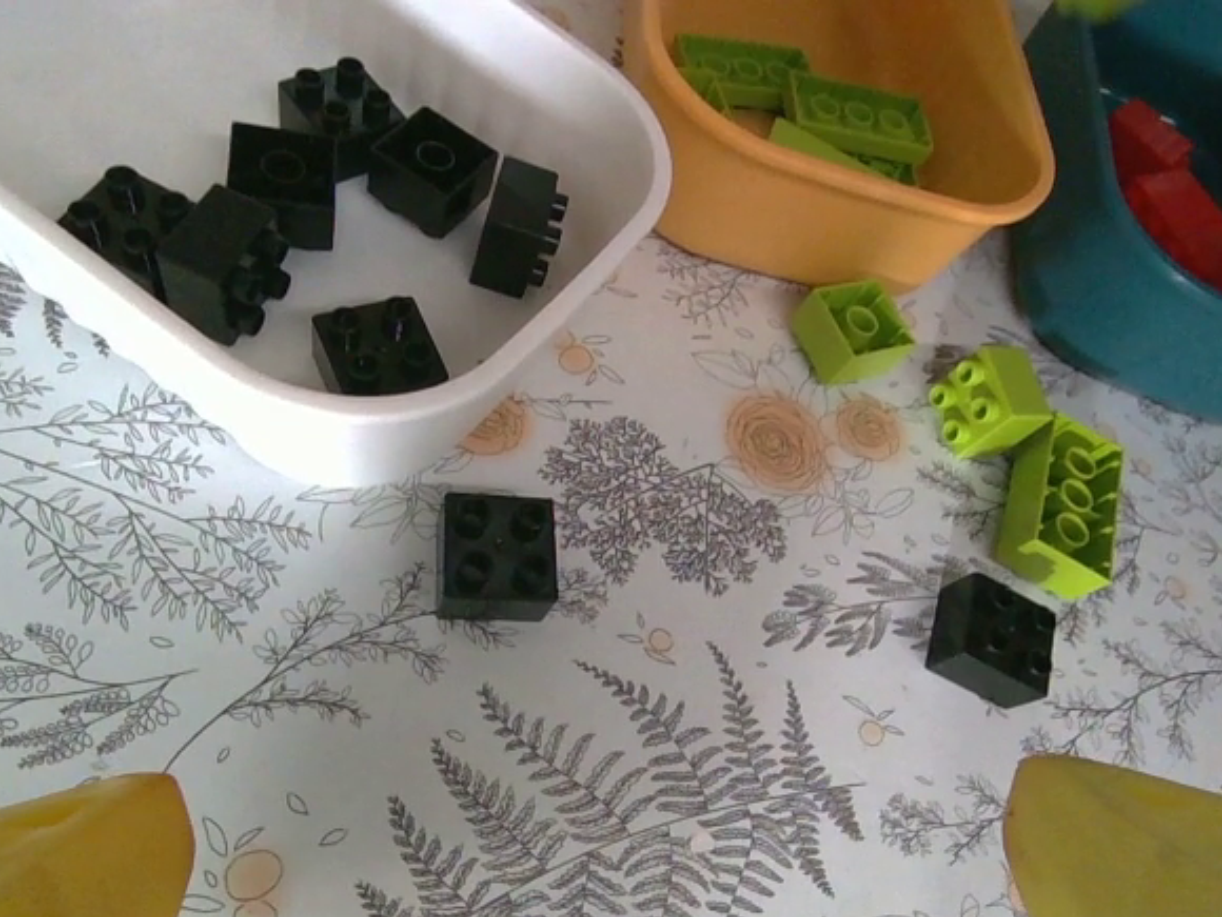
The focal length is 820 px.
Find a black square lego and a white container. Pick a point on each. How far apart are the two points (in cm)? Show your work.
Black square lego: pixel (991, 637), depth ≈ 26.1 cm
White container: pixel (28, 95), depth ≈ 26.8 cm
Offset across the image ≈ 36.0 cm
Depth offset = 26.8 - 26.1 = 0.7 cm
Total distance = √(offset across the image² + depth offset²) = √(36.0² + 0.7²) = 36.0 cm
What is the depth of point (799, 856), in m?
0.233
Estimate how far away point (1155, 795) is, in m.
0.080
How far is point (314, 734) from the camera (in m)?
0.212
